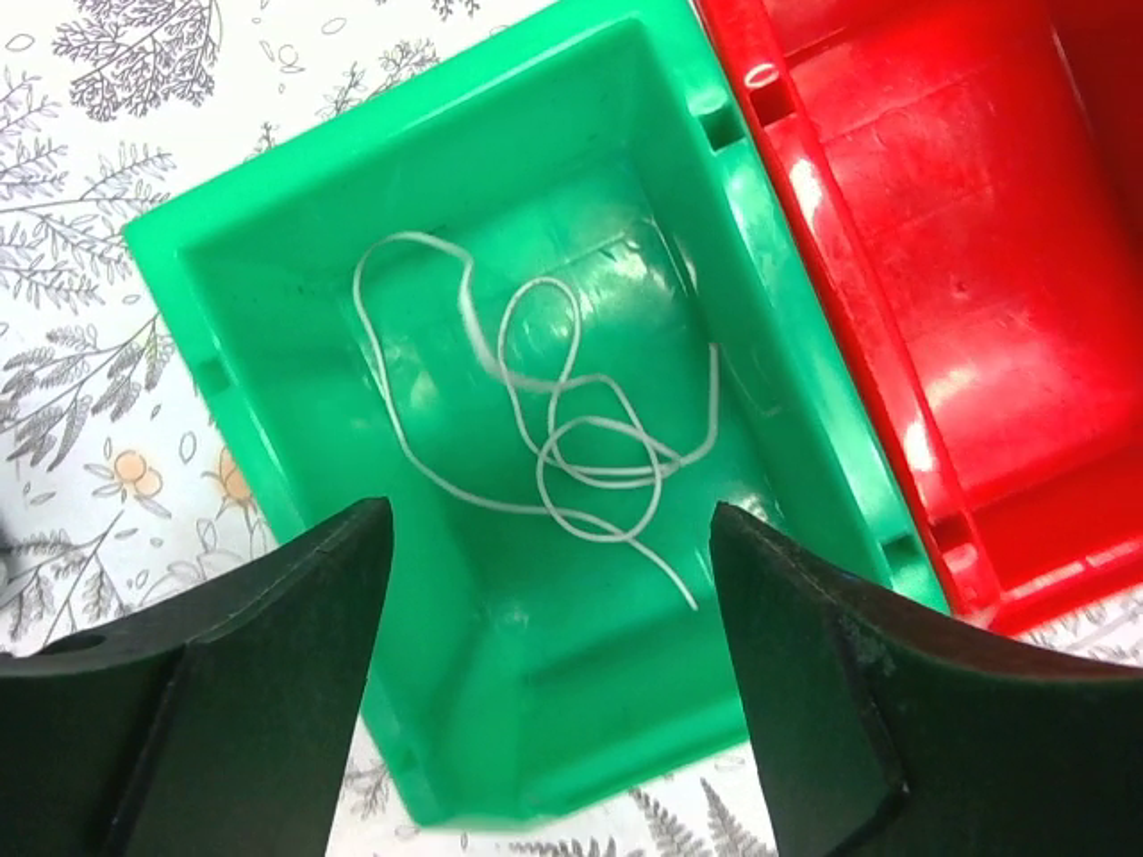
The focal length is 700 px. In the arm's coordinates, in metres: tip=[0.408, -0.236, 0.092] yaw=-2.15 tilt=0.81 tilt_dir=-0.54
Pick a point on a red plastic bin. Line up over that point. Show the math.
Red plastic bin: at (951, 143)
Spot straight below the gripper: (563, 479)
Offset right in the image ~ 0.111 m
Offset up in the image ~ 0.099 m
Image right, in the arm's axes = (cos(yaw), sin(yaw)) = (cos(-2.15), sin(-2.15)) = (-0.547, -0.837)
Image up, in the arm's axes = (-sin(yaw), cos(yaw)) = (0.837, -0.547)
Move = offset right * image right + offset up * image up = 0.111 * (-0.547, -0.837) + 0.099 * (0.837, -0.547) = (0.022, -0.147) m
New position = tip + move = (0.408, -0.236) + (0.022, -0.147) = (0.430, -0.383) m
Length of the move = sqrt(0.022**2 + (-0.147)**2) = 0.149 m
Lined up before moving (within 0.02 m)? 0.149 >= 0.02, so no
